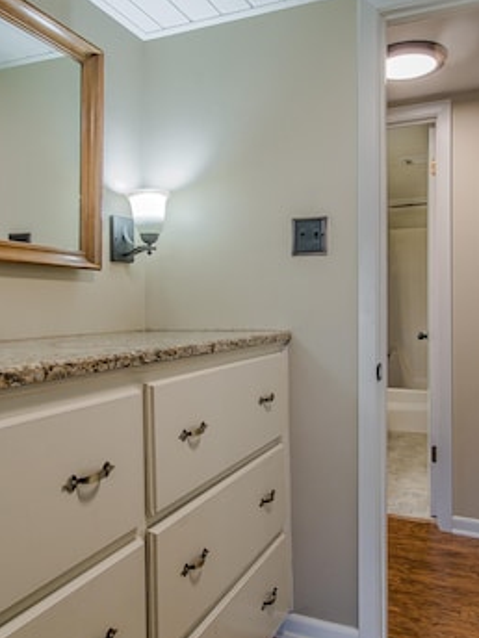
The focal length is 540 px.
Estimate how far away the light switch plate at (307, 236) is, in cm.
173.9
